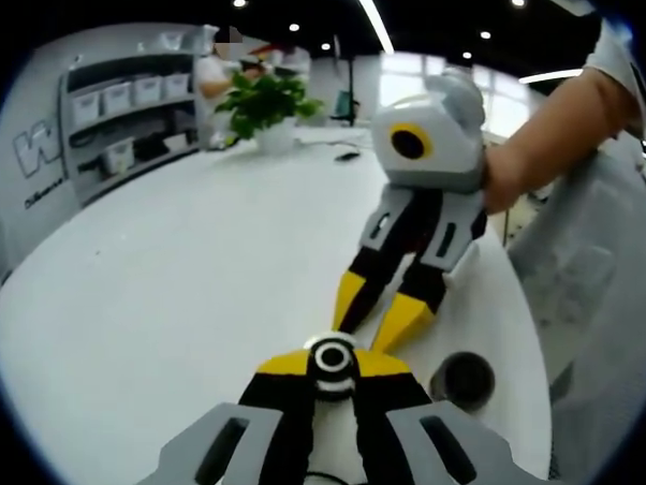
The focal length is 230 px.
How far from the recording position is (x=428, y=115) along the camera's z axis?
10.7 centimetres

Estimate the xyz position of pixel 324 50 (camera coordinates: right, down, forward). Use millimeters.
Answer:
(-1, -4254, 3745)

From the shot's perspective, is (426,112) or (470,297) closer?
(426,112)

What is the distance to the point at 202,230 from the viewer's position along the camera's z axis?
28.8 centimetres

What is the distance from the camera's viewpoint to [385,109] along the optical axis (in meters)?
0.124

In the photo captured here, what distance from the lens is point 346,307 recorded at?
0.147 m

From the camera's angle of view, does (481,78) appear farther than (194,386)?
Yes

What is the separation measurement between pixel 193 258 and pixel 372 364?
0.226m

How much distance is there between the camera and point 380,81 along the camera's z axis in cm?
391.8

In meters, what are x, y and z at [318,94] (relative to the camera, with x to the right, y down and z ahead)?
(-0.127, -3.255, 4.283)

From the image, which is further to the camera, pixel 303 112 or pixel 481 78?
pixel 481 78

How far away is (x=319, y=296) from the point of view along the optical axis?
18.5cm

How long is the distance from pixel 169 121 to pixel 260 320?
113.76 inches

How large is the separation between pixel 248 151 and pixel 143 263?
732mm

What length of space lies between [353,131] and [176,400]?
1558 millimetres

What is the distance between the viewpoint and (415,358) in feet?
0.428

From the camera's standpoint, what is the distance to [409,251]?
18.1 cm

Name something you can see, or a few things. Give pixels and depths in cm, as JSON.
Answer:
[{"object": "wheel", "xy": [332, 357], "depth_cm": 11.8}]
